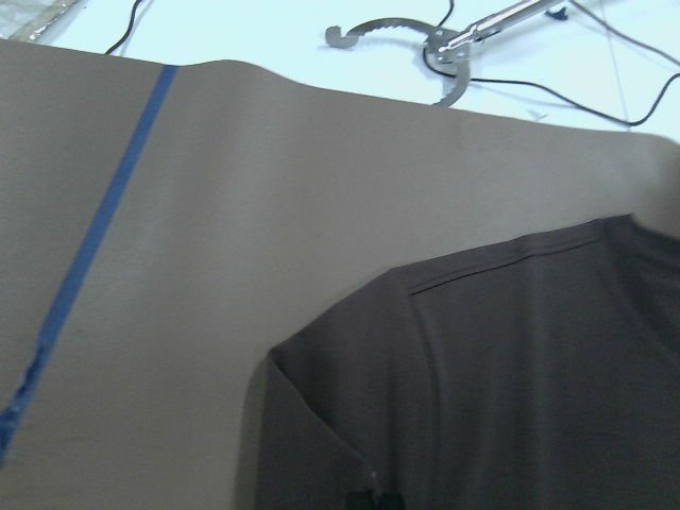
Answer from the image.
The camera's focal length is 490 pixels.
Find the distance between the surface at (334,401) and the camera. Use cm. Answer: Around 24.0 centimeters.
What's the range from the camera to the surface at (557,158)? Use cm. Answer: Around 32.9 centimeters.
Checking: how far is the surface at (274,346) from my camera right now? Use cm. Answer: Around 25.0 centimeters.
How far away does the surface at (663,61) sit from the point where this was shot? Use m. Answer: Around 0.561 meters.
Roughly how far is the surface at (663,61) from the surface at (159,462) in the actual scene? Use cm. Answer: Around 64.7 centimeters.
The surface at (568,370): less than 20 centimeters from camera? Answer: Nope.
